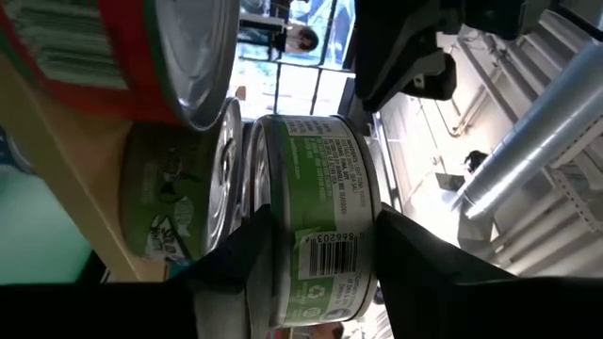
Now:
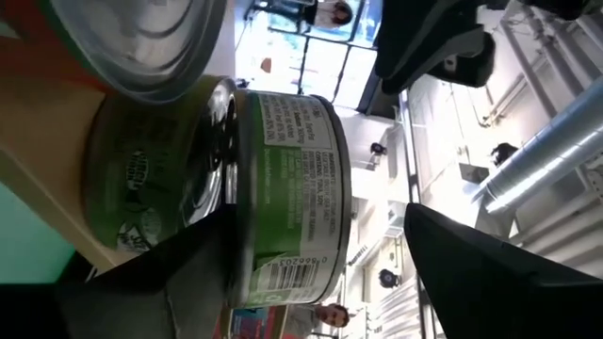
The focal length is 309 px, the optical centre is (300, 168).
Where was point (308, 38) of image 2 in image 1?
[280, 64]
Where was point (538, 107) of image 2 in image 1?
[501, 115]
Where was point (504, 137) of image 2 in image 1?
[474, 145]
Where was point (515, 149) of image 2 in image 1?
[486, 155]
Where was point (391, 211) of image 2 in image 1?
hidden
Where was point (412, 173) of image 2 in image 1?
[392, 187]
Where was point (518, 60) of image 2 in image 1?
[478, 73]
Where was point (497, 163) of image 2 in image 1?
[470, 170]
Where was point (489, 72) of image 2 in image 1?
[453, 87]
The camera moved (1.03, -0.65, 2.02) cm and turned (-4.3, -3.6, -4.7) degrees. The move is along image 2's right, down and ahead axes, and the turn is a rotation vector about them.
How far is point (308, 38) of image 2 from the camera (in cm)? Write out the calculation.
In image 1: (280, 64)
Lens distortion: small
Corrected for the turn = (280, 64) rotated by (4.3, 3.6, 4.7) degrees = (309, 37)
Shift in x = 309 - 308 = 1 px, too small to triangulate
Depth by eye ≈ 384.2 cm
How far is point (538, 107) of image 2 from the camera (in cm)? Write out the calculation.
In image 1: (501, 115)
Lens distortion: small
Corrected for the turn = (501, 115) rotated by (4.3, 3.6, 4.7) degrees = (538, 106)
Shift in y = 106 - 107 = -1 px, too small to triangulate
Depth by eye ≈ 248.2 cm
